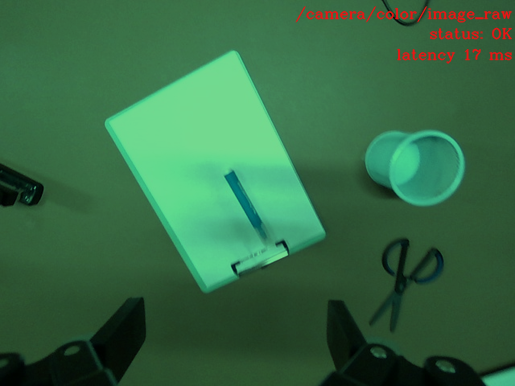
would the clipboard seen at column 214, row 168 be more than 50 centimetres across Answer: no
